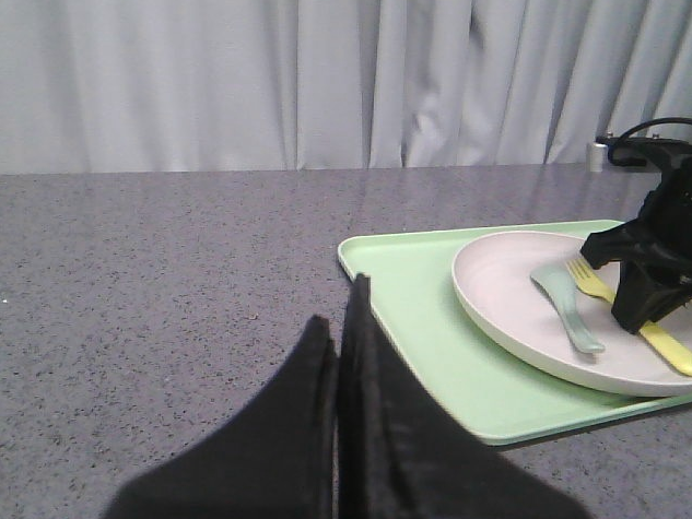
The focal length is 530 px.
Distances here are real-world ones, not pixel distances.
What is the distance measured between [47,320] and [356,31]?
484 millimetres

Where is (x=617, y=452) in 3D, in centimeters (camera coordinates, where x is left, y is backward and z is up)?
(-16.6, -33.7, -11.8)

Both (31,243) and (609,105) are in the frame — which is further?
(609,105)

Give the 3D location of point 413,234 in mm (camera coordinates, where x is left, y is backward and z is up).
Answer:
(-71, -559, 26)

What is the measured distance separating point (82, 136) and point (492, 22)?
0.552 meters

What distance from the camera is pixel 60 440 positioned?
0.310 m

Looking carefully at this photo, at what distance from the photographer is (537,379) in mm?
386

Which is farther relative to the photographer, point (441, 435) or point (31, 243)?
point (31, 243)

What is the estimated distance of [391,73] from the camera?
2.330 ft

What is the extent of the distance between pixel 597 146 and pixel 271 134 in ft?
1.337

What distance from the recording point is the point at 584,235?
0.624m

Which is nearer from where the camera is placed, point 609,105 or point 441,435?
point 441,435

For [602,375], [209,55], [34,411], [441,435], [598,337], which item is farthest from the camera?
[209,55]

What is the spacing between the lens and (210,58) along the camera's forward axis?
0.634 metres

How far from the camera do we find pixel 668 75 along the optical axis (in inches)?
33.86

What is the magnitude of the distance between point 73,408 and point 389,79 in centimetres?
55.3

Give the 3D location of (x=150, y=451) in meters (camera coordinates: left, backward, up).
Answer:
(0.110, -0.309, -0.108)

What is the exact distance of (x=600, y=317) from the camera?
0.458 metres

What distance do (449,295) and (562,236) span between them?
6.17 inches

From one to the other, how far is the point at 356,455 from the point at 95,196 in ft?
1.980

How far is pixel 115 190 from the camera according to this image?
0.622m

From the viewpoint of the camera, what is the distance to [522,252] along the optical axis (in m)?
0.534

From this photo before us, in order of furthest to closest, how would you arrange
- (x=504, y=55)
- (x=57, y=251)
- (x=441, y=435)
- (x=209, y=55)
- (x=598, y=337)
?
1. (x=504, y=55)
2. (x=209, y=55)
3. (x=57, y=251)
4. (x=598, y=337)
5. (x=441, y=435)
